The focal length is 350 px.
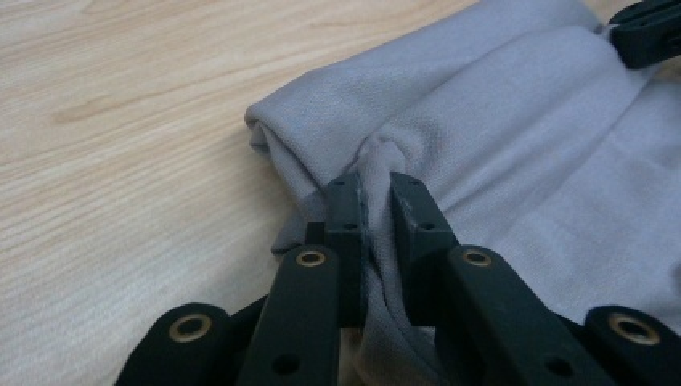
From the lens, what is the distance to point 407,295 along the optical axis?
0.267 feet

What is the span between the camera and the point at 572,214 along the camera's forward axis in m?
0.14

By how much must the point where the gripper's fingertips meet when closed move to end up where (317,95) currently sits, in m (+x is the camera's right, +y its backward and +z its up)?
(-0.018, -0.006, 0.041)

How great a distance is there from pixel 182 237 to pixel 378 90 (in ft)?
0.29

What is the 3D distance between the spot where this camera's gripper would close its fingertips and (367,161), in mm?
18

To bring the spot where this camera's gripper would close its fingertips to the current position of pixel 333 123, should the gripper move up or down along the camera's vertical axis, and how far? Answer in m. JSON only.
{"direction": "up", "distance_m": 0.032}

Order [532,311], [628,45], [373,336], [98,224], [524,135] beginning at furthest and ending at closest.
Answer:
[628,45] → [524,135] → [98,224] → [373,336] → [532,311]

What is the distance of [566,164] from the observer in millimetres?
151

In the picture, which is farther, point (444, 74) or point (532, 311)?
point (444, 74)

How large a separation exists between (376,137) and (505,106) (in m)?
0.06

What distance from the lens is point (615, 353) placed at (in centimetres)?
5.2

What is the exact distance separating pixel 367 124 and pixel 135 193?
3.36 inches

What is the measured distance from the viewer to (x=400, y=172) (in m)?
0.12

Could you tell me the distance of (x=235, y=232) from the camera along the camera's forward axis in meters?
0.12

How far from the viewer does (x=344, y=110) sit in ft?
0.41

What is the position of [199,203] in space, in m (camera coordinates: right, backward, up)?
(-0.049, -0.122, -0.004)

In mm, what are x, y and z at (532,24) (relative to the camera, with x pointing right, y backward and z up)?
(96, -174, 85)

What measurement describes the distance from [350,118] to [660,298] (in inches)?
4.98

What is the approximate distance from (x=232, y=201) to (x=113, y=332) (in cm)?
5.2

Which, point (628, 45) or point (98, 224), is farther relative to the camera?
point (628, 45)

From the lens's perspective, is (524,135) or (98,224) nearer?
(98,224)

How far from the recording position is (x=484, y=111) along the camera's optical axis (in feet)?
0.44

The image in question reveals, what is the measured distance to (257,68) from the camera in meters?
0.16

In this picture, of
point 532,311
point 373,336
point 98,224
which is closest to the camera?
point 532,311

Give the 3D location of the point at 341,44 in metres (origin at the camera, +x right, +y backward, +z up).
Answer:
(0.000, -0.174, 0.074)

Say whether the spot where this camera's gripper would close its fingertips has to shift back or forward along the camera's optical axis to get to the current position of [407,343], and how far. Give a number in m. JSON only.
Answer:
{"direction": "back", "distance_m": 0.031}

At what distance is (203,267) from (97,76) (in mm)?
95
